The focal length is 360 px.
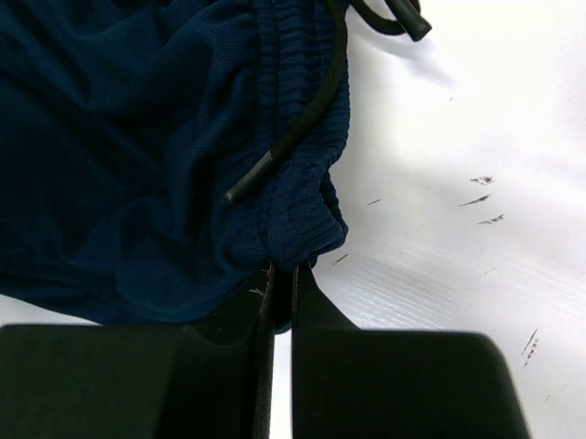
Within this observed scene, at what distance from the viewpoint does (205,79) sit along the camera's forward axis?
16.1 cm

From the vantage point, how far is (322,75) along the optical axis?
152 mm

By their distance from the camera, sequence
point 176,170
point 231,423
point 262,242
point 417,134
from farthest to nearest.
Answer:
point 417,134, point 176,170, point 262,242, point 231,423

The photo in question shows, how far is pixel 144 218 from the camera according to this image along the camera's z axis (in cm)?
18.1

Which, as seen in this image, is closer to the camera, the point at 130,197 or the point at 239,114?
the point at 239,114

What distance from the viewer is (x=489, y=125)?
0.191 meters

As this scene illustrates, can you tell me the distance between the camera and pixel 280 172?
142mm

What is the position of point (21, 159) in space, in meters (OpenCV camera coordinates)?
(-0.144, -0.030, 0.183)

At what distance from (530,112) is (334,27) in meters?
0.117

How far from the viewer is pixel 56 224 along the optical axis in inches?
7.40

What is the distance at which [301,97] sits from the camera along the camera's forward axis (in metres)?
0.149

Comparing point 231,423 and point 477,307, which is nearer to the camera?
point 231,423

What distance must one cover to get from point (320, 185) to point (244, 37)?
7.0 cm

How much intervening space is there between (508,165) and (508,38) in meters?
0.066

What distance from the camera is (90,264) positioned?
18.4 cm

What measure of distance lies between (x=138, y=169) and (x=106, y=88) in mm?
42

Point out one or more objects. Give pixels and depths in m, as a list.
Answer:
- black drawstring (307, 114): 0.144 m
- gathered waistband (302, 215): 0.135 m

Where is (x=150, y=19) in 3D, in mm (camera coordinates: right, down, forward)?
(-73, -95, 172)
